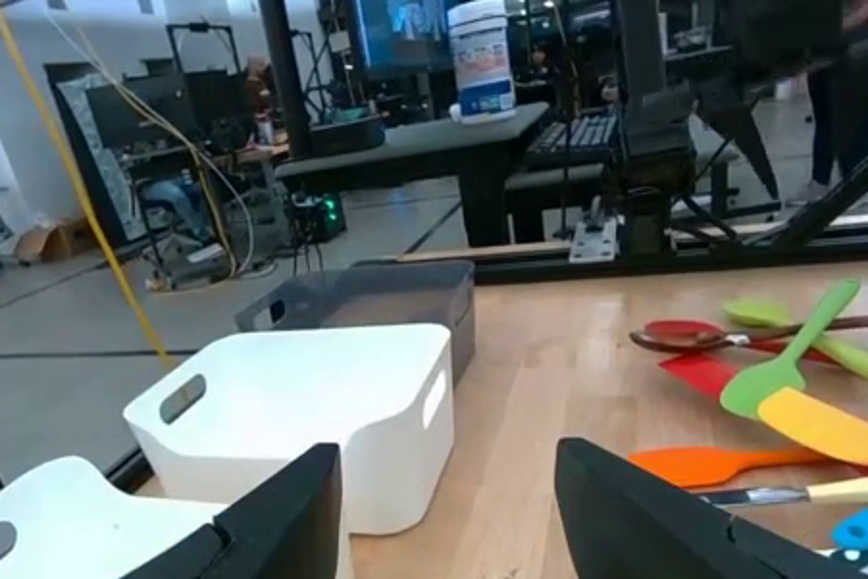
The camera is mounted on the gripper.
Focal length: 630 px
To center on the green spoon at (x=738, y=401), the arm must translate right.
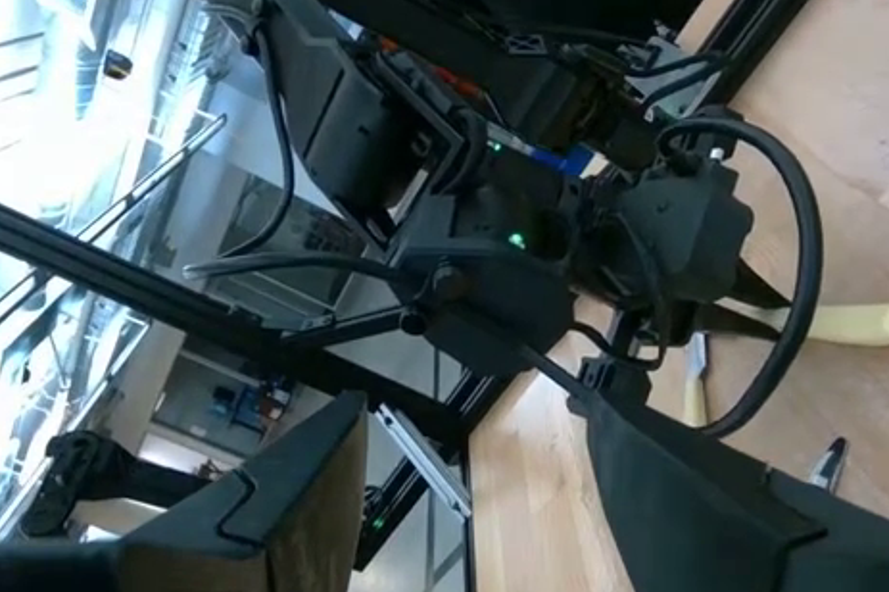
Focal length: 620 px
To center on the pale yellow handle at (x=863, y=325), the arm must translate right.
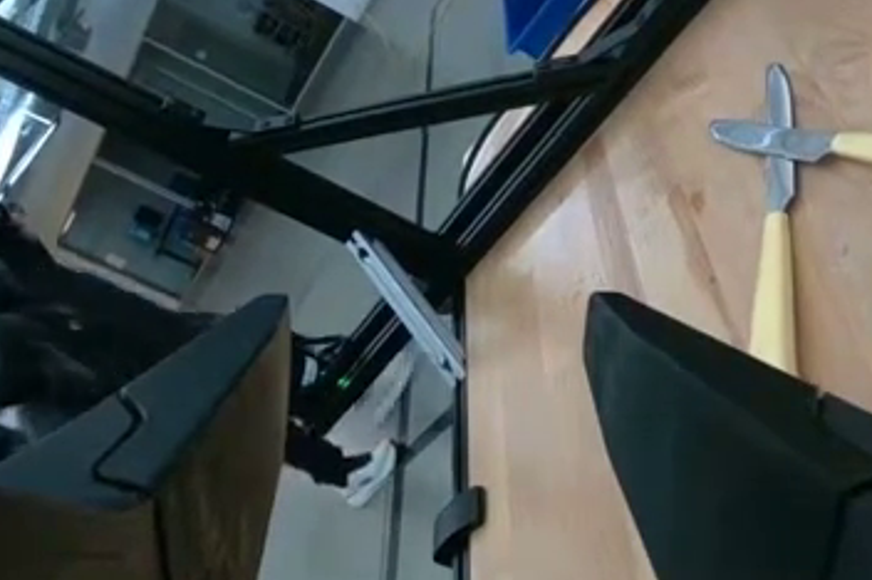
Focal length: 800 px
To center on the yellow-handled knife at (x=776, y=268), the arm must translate right.
